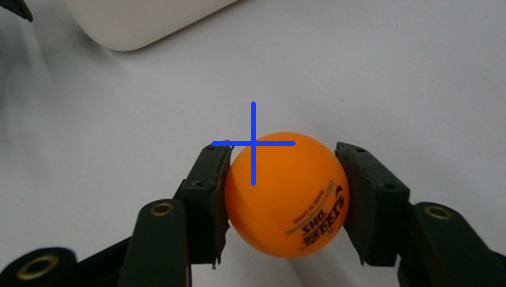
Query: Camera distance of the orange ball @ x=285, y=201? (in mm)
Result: 67 millimetres
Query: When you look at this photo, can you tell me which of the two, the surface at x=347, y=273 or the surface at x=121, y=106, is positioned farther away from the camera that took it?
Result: the surface at x=121, y=106
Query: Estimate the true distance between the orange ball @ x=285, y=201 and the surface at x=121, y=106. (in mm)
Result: 166 millimetres
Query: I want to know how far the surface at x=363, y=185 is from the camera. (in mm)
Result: 75 millimetres
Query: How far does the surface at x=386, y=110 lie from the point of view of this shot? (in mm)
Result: 165 millimetres
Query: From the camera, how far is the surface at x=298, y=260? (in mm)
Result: 129 millimetres
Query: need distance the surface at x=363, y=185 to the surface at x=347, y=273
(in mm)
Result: 69 millimetres
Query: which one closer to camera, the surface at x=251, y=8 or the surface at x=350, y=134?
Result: the surface at x=350, y=134
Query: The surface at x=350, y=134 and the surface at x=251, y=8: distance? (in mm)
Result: 144 millimetres
